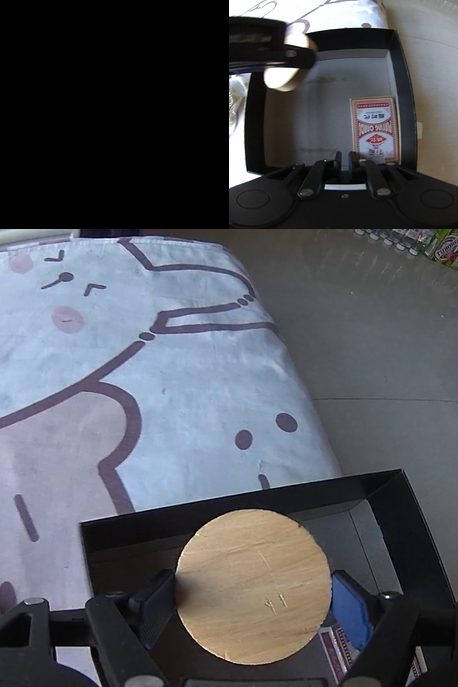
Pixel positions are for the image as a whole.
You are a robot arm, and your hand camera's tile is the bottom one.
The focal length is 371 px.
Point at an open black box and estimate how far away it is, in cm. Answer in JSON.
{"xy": [418, 512], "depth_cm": 21.8}
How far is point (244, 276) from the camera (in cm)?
38.6
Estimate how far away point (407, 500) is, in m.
0.225
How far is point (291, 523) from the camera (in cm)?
14.8
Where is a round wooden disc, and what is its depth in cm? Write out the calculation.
Pixel: (253, 586)
Opposite edges: (253, 509), (253, 664)
Apparent span = 664 - 509 = 155 px
Real span ≈ 6.2 cm
Depth = focal length × real span / apparent span = 371 × 6.2 / 155 = 14.8 cm
